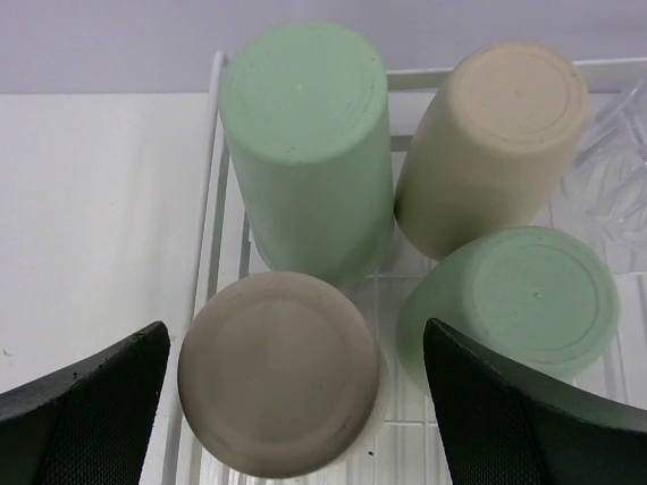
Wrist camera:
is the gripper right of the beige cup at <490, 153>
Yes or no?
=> No.
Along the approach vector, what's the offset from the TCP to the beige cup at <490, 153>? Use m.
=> 0.064 m forward.
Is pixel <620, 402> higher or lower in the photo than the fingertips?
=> In the photo, pixel <620, 402> appears lower than the fingertips.
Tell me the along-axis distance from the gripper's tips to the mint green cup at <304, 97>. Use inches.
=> The mint green cup at <304, 97>: 2.5 in.
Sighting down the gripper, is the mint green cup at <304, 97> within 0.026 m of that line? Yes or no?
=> No.
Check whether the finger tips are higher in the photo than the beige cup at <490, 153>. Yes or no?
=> No.
